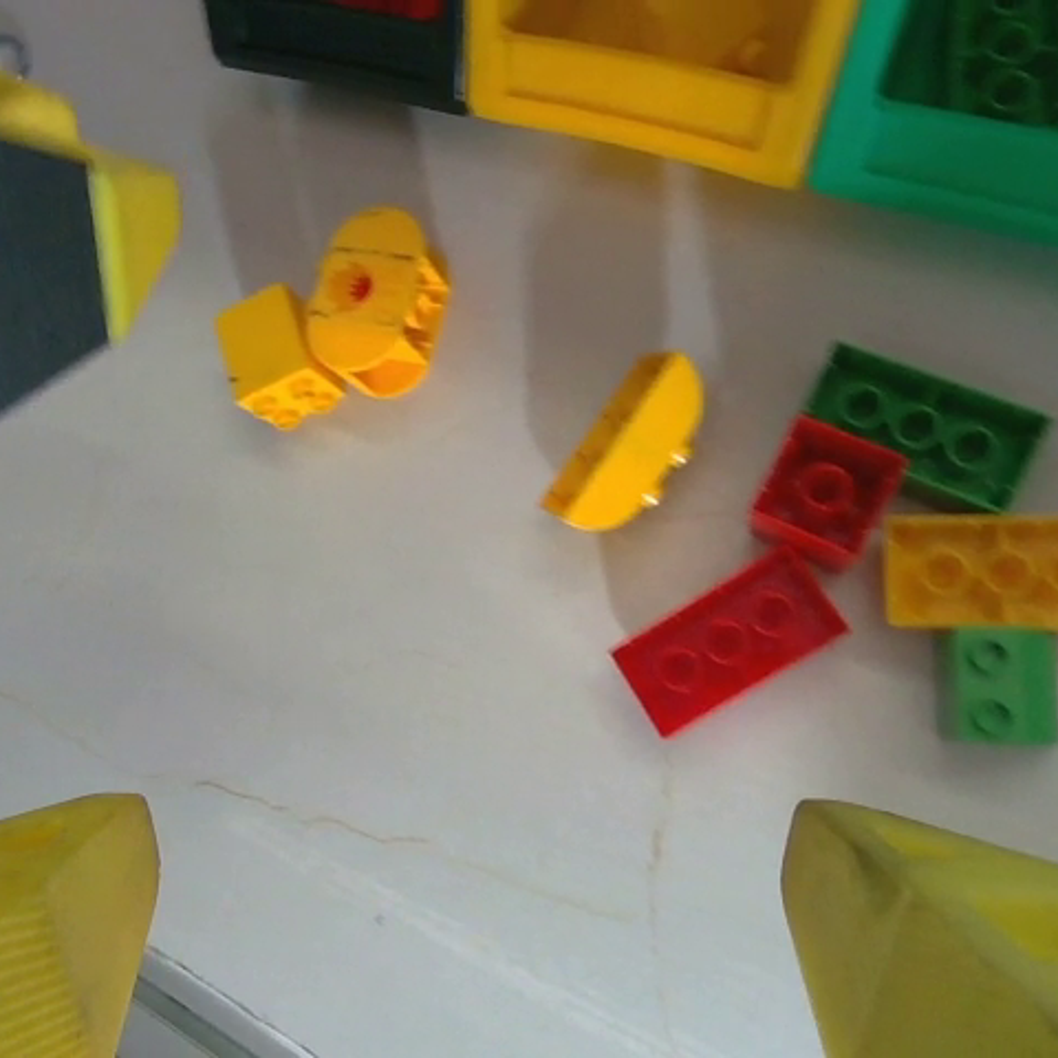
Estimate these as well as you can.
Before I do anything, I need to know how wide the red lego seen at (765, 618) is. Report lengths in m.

0.029 m

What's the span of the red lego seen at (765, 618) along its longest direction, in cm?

6.3 cm

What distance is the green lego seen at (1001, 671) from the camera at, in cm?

23.0 cm

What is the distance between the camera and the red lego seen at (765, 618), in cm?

26.1 cm

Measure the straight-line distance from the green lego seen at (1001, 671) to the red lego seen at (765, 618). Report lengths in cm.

6.2 cm

